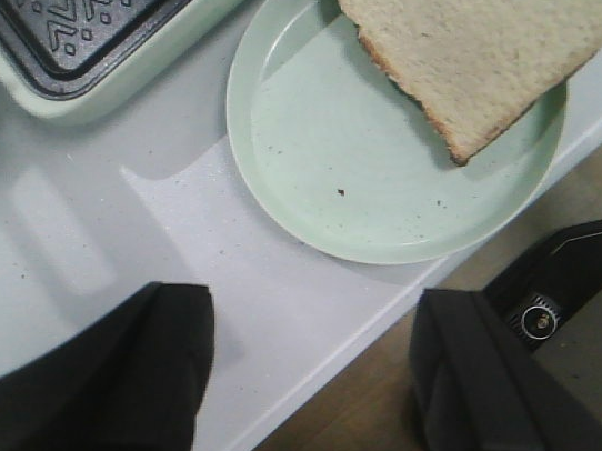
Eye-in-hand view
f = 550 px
I'd like the distance from the camera to the spot at pixel x=72, y=357. Answer in cm. Leave out the unit.

8

Give me the range from the camera to the spot at pixel x=313, y=430. Answer in cm. Leave out the unit.

107

Would the spot at pixel x=451, y=64 be farther from the viewpoint than the spot at pixel x=571, y=249? (yes/no)

No.

Range to the spot at pixel x=79, y=33 in cm? Leave out the unit.

29

